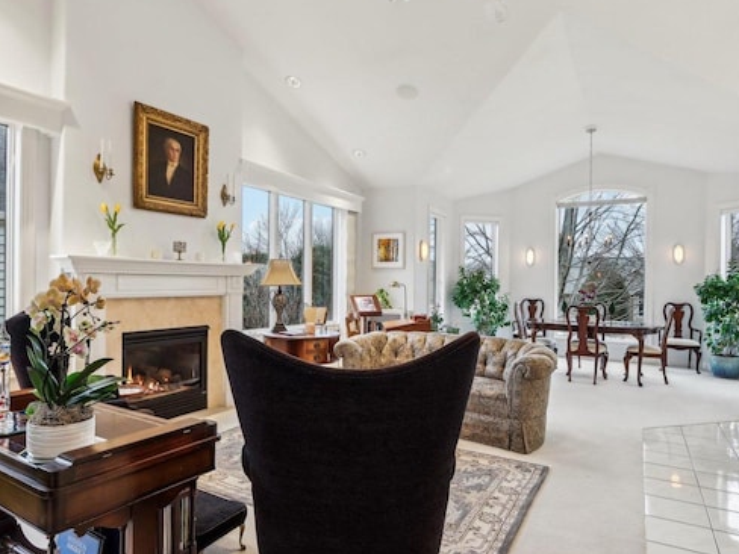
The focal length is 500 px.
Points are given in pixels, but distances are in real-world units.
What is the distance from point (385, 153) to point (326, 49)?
1917 mm

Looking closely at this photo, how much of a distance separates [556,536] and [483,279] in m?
6.26

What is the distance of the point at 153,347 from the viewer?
427 centimetres

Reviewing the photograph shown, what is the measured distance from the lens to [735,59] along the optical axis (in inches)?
161

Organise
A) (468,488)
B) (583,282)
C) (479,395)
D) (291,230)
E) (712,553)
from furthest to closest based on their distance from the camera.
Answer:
(583,282)
(291,230)
(479,395)
(468,488)
(712,553)

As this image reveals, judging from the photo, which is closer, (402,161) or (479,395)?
(479,395)

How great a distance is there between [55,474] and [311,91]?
4974mm

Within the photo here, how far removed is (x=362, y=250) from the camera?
7582 mm

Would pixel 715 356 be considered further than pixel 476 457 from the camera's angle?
Yes

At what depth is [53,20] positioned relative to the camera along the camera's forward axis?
12.0ft

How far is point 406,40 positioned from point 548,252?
5.30 m

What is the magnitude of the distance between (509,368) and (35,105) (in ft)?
13.0

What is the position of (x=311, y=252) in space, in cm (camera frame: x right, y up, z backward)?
(-77, 33, -659)

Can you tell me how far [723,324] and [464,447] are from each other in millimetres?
4966

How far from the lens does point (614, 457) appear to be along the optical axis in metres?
3.73

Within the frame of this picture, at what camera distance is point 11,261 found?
11.7 feet

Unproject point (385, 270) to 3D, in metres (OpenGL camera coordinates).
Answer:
(0.24, 0.10, -7.40)

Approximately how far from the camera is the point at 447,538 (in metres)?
2.51

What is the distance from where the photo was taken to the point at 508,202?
30.0 ft

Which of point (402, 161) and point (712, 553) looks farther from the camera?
point (402, 161)

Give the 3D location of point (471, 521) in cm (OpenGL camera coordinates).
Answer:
(55, -132, -269)

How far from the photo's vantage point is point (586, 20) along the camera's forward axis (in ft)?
14.3

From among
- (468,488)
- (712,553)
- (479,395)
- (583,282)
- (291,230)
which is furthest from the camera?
(583,282)
